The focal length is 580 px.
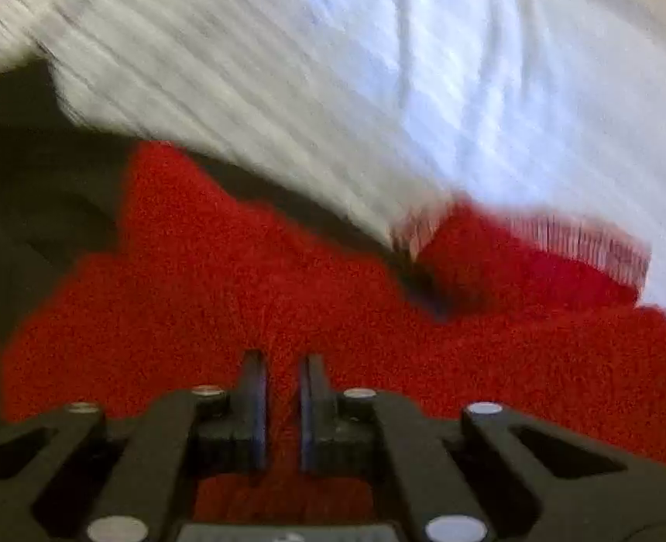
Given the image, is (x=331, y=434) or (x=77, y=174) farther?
(x=77, y=174)

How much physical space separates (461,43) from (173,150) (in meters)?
0.246

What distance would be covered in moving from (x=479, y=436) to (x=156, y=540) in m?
0.054

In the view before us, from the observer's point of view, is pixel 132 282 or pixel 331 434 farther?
pixel 132 282

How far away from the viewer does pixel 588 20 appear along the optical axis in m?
0.451

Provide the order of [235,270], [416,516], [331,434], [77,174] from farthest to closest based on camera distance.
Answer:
[77,174] → [235,270] → [331,434] → [416,516]

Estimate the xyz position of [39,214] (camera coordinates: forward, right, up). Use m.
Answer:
(0.369, -0.205, 0.038)

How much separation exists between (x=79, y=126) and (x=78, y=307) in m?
0.148

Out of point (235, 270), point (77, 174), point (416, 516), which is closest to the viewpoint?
point (416, 516)

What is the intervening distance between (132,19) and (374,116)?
0.204 metres

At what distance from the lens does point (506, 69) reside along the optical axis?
1.455ft

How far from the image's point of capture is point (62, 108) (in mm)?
385

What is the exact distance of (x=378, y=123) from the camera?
1.447ft

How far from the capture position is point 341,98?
1.436 ft

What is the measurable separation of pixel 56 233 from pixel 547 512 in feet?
1.235

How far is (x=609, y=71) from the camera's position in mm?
444

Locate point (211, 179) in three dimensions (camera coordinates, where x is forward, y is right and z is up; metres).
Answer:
(0.391, -0.083, 0.063)

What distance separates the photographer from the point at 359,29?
1.432ft

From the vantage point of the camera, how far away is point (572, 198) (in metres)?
0.437

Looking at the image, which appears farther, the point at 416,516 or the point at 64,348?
the point at 64,348

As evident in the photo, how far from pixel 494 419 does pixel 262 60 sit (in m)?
0.387

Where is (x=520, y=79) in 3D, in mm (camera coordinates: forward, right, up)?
(443, 156, 155)

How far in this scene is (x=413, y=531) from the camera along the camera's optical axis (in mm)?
66
